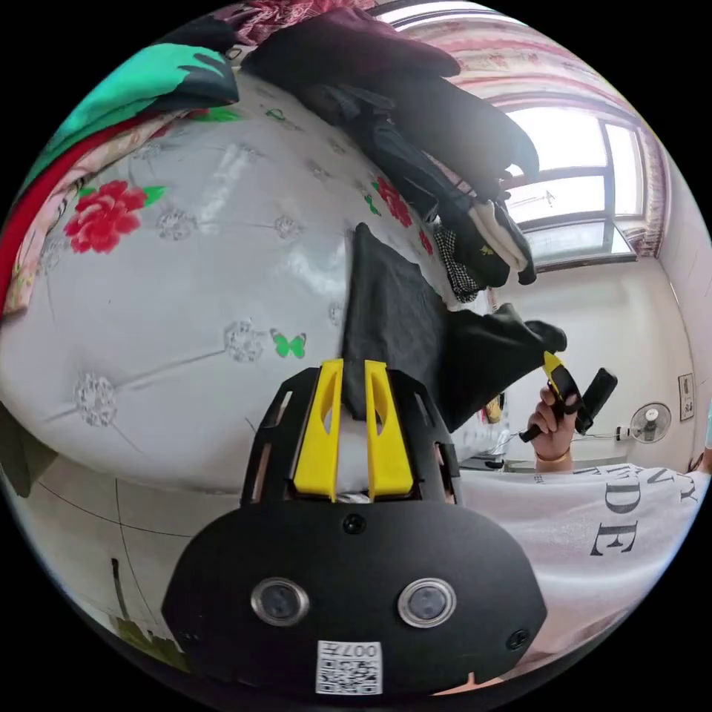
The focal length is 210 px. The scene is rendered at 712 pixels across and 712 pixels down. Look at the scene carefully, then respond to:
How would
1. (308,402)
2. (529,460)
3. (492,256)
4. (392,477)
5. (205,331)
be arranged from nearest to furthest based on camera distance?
(392,477) → (308,402) → (205,331) → (492,256) → (529,460)

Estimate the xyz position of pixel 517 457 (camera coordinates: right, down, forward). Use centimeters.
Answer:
(142.1, 85.7, 141.6)

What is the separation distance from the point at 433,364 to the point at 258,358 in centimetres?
31.7

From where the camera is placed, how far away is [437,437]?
0.076 m

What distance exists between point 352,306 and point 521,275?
612 mm

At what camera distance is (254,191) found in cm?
15.3

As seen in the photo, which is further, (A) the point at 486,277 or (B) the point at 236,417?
(A) the point at 486,277

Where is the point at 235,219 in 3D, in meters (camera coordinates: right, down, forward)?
(-0.110, -0.127, 0.142)

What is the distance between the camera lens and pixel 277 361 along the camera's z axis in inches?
6.44

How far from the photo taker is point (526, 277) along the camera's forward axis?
482 mm

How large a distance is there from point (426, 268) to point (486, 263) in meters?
0.282

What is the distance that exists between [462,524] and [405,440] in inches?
1.48

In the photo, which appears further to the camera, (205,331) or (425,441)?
(205,331)

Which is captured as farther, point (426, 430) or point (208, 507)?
point (208, 507)

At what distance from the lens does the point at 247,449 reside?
0.134 meters

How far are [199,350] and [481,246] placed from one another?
728mm

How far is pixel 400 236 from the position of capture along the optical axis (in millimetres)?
383

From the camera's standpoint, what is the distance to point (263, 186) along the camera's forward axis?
0.161 metres

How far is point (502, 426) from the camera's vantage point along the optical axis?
4.976 ft

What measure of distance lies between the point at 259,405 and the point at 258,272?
11.1 centimetres

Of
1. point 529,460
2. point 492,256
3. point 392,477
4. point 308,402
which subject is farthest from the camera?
point 529,460

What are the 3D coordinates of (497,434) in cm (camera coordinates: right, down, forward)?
(109.5, 57.5, 136.7)

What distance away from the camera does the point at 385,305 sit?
27.6 centimetres
